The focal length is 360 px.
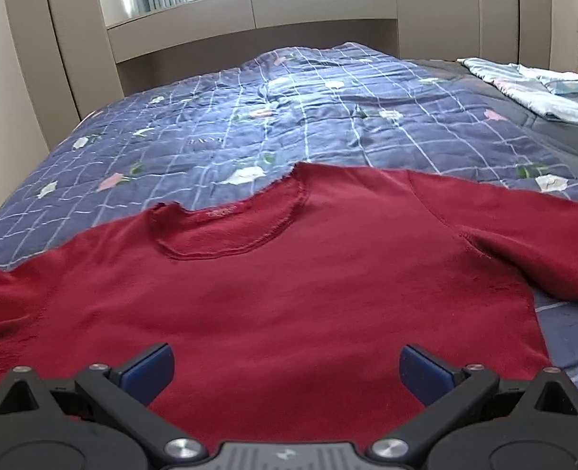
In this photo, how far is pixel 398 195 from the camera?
0.313 meters

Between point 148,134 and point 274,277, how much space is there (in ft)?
1.695

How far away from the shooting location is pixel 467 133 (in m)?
0.436

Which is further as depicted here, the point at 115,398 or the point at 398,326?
the point at 398,326

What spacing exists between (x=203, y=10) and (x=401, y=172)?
1496mm

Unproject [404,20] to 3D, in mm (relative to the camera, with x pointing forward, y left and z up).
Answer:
(1425, -559, 1058)

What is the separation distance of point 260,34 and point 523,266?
1754 mm

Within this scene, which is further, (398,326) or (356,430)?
(398,326)

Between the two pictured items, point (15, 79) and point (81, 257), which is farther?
point (15, 79)

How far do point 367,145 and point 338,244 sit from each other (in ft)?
0.681

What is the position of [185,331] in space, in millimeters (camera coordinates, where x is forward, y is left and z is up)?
(230, 72, -66)

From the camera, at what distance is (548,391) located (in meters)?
0.072

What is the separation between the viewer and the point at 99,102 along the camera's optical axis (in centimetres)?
152.4

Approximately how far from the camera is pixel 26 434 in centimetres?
4.9

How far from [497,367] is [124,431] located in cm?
18.5

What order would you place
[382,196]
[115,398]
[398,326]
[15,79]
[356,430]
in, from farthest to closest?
[15,79]
[382,196]
[398,326]
[356,430]
[115,398]

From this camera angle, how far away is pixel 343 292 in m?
0.227

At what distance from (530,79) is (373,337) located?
1.026 meters

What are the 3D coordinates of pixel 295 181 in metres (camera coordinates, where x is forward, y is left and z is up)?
(0.368, -0.007, 0.057)

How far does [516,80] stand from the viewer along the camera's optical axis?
0.777 meters

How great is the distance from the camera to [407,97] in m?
0.581

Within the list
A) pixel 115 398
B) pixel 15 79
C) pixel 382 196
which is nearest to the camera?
pixel 115 398

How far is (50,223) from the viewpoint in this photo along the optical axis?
16.06 inches
